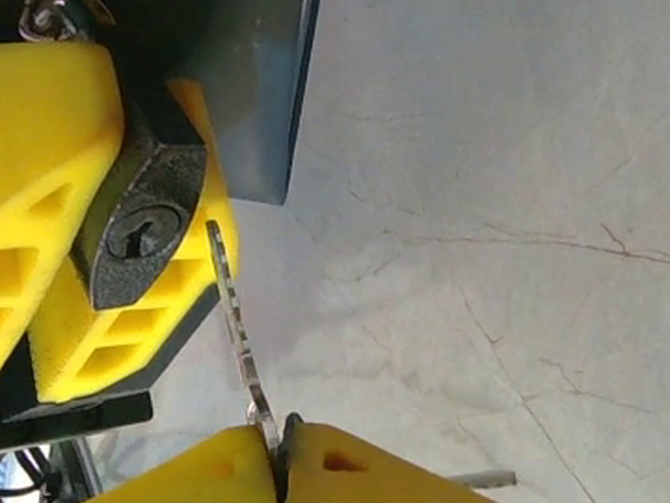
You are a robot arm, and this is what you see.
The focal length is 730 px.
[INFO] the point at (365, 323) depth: 8.4 in.
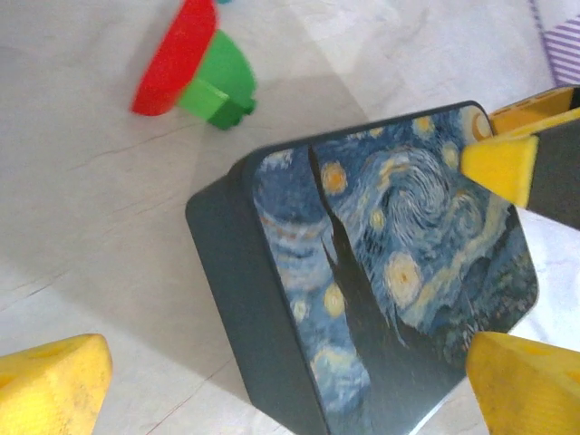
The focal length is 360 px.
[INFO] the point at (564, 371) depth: 2.7 in.
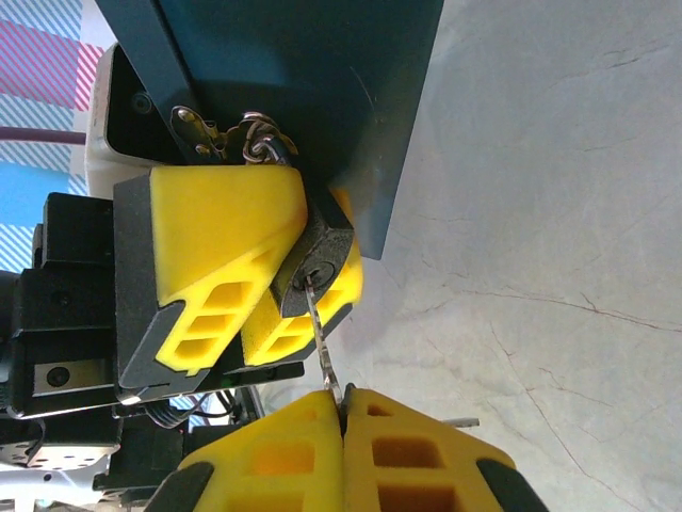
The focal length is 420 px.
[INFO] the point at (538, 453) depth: 5.7 in.
